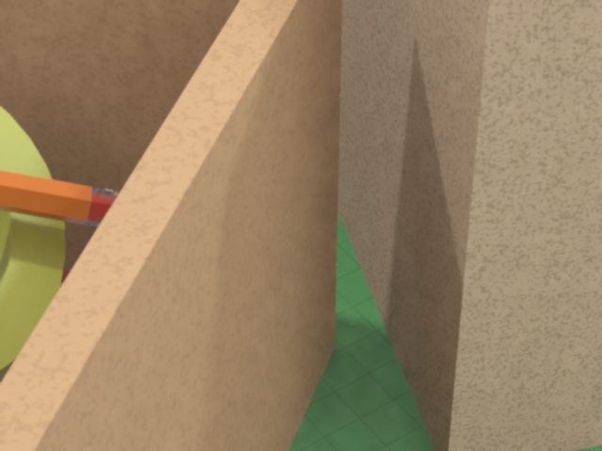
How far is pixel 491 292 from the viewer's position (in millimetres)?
506

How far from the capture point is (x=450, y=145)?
49.0 cm

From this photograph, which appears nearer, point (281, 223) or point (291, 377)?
point (281, 223)

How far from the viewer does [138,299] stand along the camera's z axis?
15.28 inches

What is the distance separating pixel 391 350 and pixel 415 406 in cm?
2.6

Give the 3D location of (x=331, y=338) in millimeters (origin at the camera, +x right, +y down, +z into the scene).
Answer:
(10, 38, 592)

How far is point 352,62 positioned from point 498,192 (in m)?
0.122

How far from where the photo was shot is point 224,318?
1.504 ft

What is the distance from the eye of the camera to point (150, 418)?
0.417 m

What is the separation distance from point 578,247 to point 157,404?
5.69 inches

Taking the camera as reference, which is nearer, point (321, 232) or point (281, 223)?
point (281, 223)

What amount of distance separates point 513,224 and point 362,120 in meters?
0.110

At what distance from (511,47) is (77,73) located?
150mm

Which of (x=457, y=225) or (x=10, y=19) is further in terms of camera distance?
(x=10, y=19)

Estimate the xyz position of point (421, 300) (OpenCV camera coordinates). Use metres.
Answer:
(0.038, 0.023, 0.551)

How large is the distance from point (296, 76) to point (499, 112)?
0.055 metres

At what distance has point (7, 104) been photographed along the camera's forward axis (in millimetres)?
554

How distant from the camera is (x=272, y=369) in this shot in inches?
20.53

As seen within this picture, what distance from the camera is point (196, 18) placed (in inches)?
19.91

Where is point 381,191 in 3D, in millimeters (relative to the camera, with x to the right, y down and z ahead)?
(26, -11, 578)

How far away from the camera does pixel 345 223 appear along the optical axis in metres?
0.640
